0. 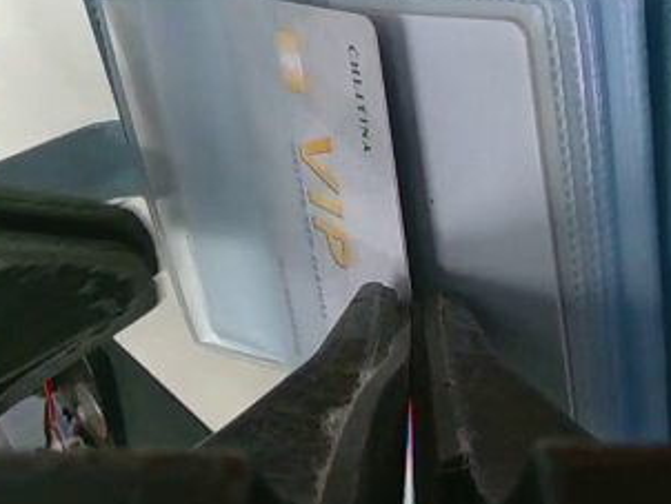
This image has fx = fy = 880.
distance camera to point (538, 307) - 13.3cm
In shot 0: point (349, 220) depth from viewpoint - 15.8cm
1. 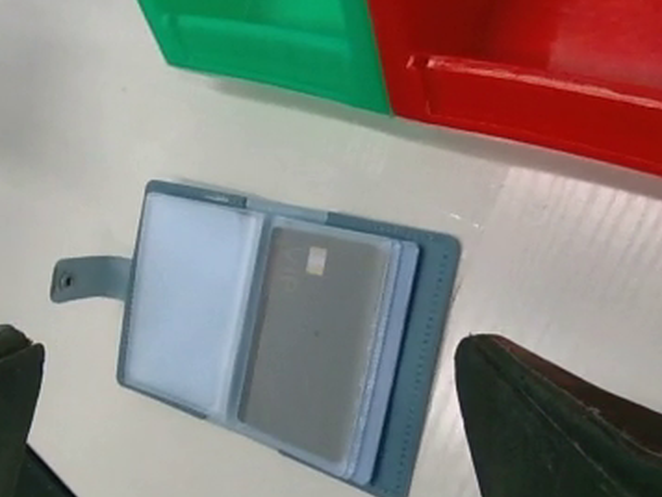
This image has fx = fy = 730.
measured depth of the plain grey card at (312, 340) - 29.3cm
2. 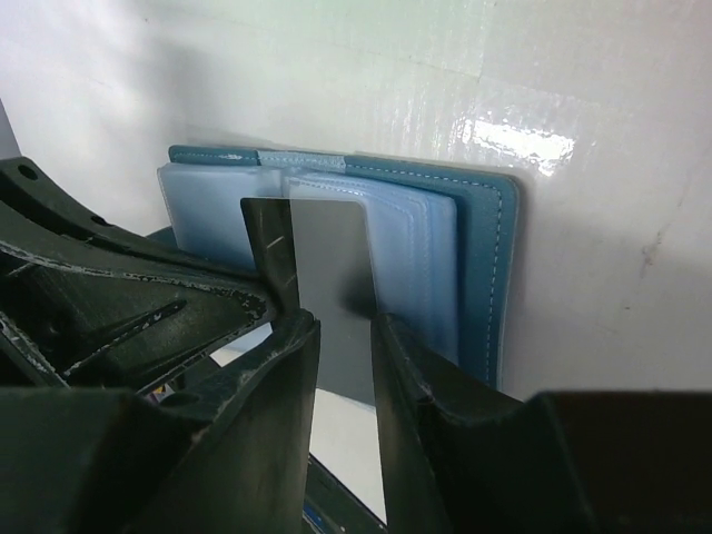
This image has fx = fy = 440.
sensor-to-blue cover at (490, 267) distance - 11.8cm
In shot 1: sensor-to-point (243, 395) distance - 31.0cm
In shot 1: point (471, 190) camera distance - 27.3cm
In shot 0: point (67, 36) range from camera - 28.8cm
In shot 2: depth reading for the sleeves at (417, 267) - 13.0cm
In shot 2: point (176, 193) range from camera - 19.2cm
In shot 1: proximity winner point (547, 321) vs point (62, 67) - Point (547, 321)
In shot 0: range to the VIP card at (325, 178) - 16.0cm
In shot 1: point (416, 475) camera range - 27.4cm
